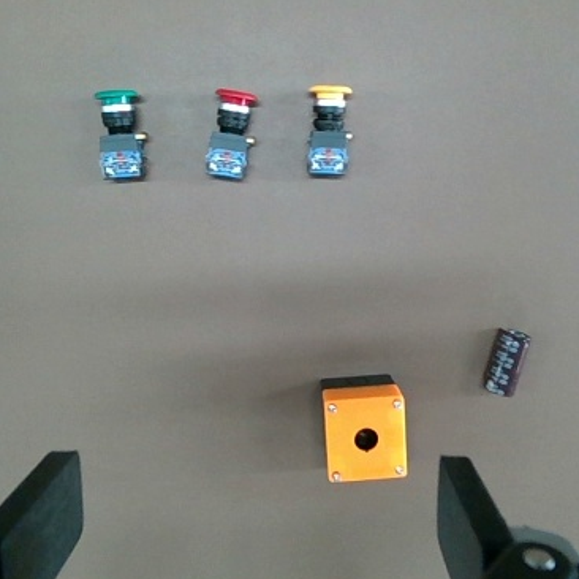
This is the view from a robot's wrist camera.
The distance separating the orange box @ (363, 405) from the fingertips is 40.2 cm.
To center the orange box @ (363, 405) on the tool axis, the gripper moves 6.6 cm right and 12.6 cm down.
